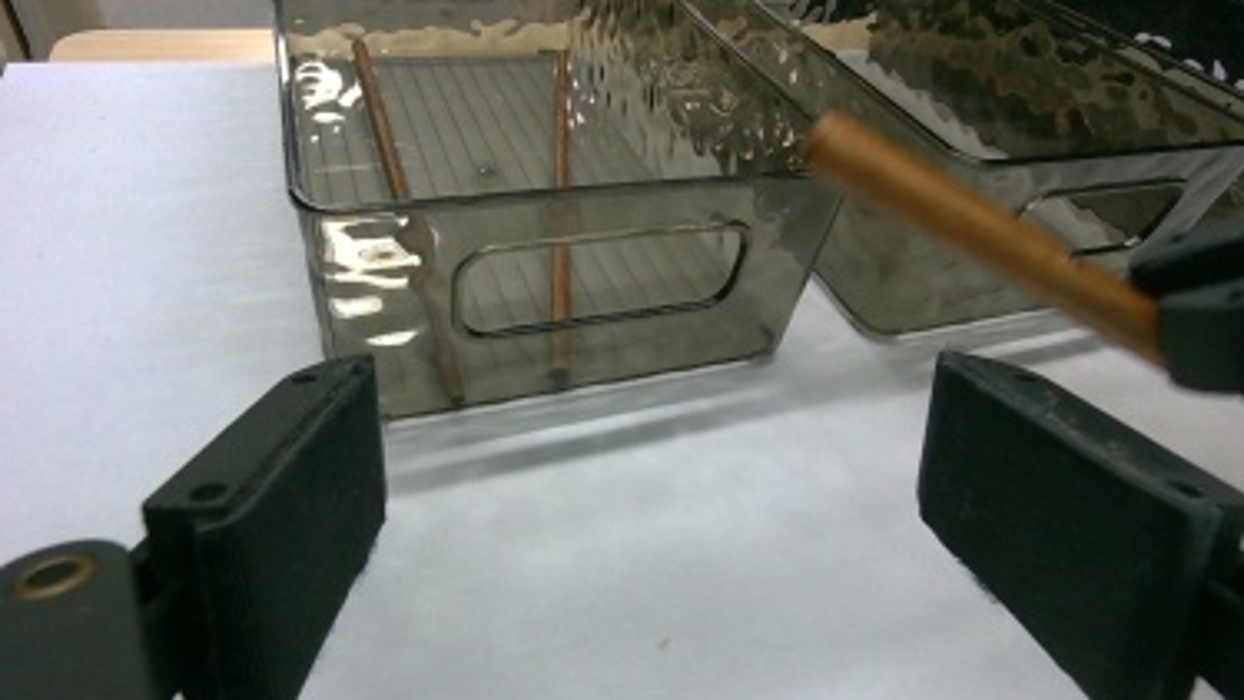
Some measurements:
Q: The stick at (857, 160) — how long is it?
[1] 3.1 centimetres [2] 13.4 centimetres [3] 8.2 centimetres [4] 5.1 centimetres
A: 3
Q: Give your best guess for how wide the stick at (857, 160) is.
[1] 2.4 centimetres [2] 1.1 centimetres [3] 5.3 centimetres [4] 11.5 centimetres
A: 2
